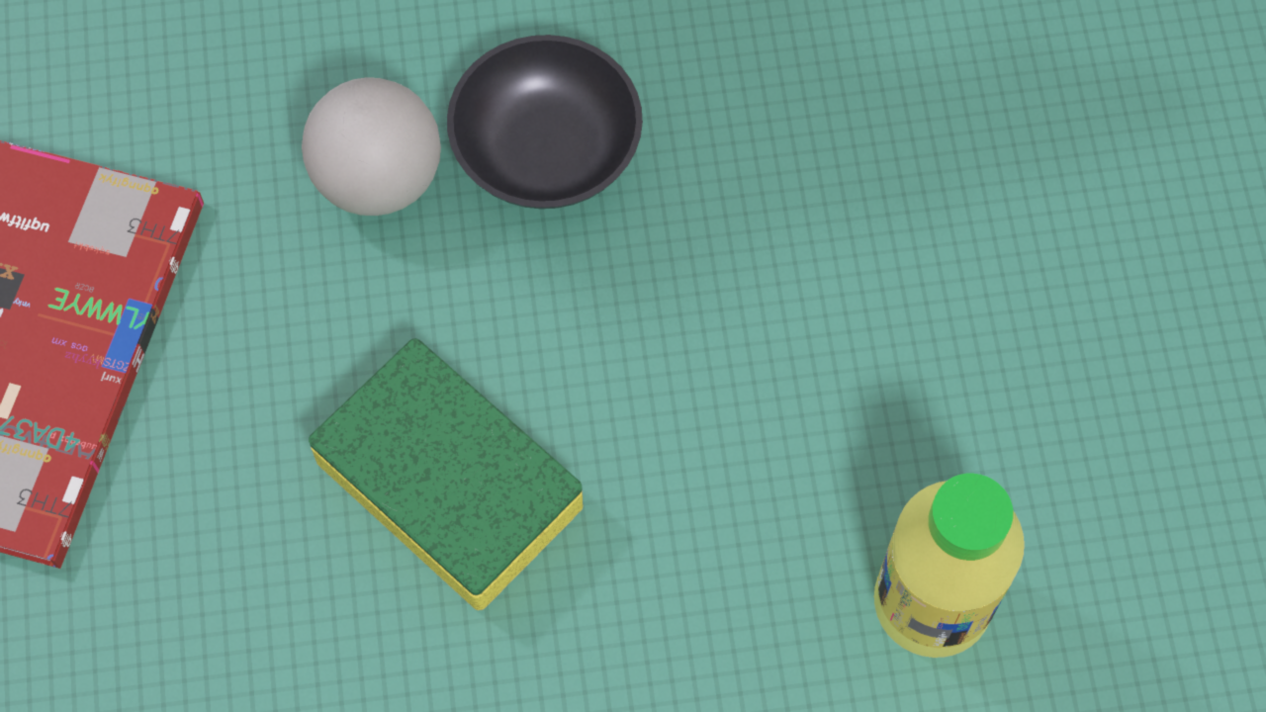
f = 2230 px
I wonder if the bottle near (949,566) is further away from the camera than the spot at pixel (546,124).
No

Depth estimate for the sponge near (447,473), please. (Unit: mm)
922

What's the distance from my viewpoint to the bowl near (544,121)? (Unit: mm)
1014

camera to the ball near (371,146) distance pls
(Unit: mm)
949

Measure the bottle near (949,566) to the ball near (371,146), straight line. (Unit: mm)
305

